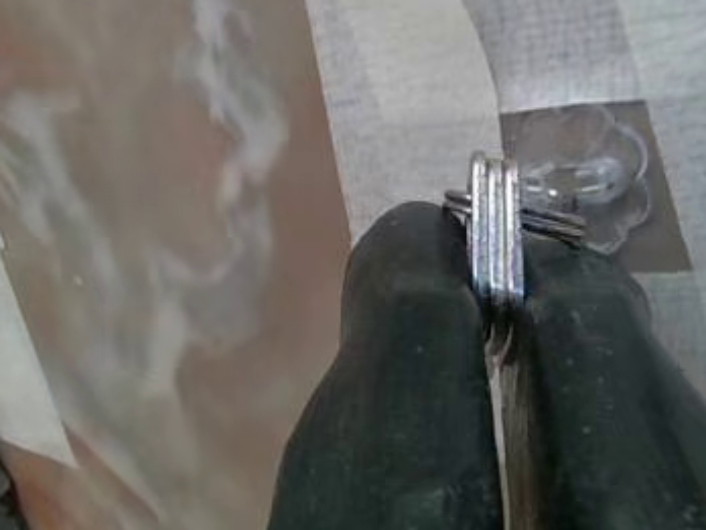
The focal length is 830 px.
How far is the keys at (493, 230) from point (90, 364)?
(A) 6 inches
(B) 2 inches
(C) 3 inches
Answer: (A) 6 inches
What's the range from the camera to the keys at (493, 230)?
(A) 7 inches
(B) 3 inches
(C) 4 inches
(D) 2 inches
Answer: (C) 4 inches
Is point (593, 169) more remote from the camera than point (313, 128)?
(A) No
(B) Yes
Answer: (A) No
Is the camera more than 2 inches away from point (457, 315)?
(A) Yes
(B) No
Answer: (A) Yes
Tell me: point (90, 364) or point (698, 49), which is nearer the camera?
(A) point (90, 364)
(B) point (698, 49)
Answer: (B) point (698, 49)
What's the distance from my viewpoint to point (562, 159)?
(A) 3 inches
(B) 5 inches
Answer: (B) 5 inches
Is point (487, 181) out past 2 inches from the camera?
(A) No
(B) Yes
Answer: (B) Yes
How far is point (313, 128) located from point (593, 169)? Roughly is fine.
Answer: 2 inches
